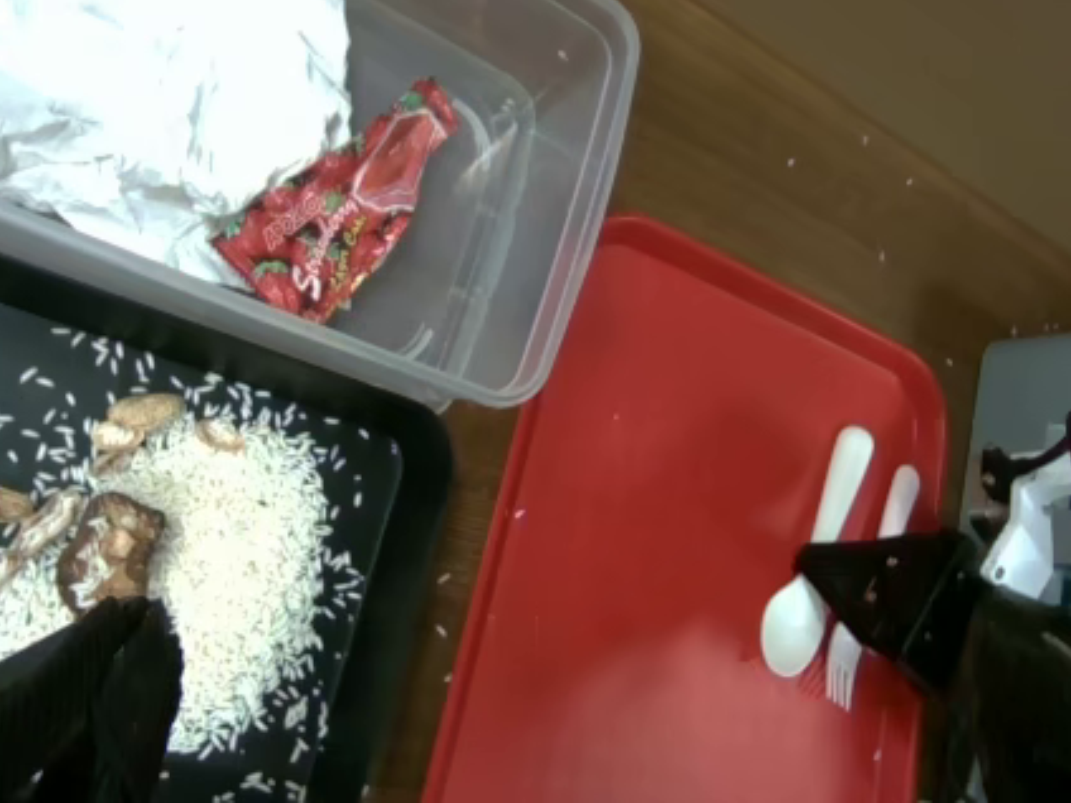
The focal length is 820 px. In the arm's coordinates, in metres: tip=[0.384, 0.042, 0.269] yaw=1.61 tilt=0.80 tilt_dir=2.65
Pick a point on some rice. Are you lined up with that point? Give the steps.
Rice: pixel (228, 523)
Where the gripper would land if it went straight down: (252, 555)
Error right in the image ≈ -0.011 m
Error up in the image ≈ 0.012 m
Image right, in the arm's axes = (cos(yaw), sin(yaw)) = (cos(1.61), sin(1.61)) = (-0.039, 0.999)
Image up, in the arm's axes = (-sin(yaw), cos(yaw)) = (-0.999, -0.039)
Move = error right * image right + error up * image up = -0.011 * (-0.039, 0.999) + 0.012 * (-0.999, -0.039) = (-0.012, -0.011) m
New position = tip + move = (0.384, 0.042) + (-0.012, -0.011) = (0.372, 0.031) m
Distance to move = sqrt((-0.012)^2 + (-0.011)^2) = 0.016 m
Lined up (within 0.02 m)? 0.016 < 0.02, so yes
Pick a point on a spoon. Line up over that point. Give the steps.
Spoon: pixel (794, 630)
Where the gripper would land if it went straight down: (252, 555)
Error right in the image ≈ 0.285 m
Error up in the image ≈ -0.041 m
Image right, in the arm's axes = (cos(yaw), sin(yaw)) = (cos(1.61), sin(1.61)) = (-0.039, 0.999)
Image up, in the arm's axes = (-sin(yaw), cos(yaw)) = (-0.999, -0.039)
Move = error right * image right + error up * image up = 0.285 * (-0.039, 0.999) + (-0.041) * (-0.999, -0.039) = (0.030, 0.286) m
New position = tip + move = (0.384, 0.042) + (0.030, 0.286) = (0.414, 0.328) m
Distance to move = sqrt(0.030^2 + 0.286^2) = 0.288 m
Lined up before moving (within 0.02 m)? 0.288 >= 0.02, so no
